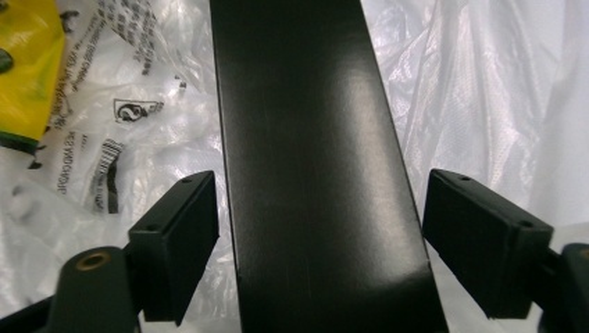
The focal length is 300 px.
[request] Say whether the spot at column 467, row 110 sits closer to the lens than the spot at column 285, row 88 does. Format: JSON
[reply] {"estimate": false}
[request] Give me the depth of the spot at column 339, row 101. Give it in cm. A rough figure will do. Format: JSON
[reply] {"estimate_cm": 8}
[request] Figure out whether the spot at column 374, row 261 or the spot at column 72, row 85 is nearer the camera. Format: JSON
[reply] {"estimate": "spot at column 374, row 261"}
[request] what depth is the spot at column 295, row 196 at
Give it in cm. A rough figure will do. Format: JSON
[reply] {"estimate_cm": 8}
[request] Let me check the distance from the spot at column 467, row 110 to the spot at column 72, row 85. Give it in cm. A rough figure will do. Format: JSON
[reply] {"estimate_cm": 19}
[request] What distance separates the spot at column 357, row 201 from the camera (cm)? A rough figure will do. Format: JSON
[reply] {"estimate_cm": 8}
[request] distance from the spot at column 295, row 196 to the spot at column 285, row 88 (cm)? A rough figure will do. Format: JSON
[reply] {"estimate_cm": 3}
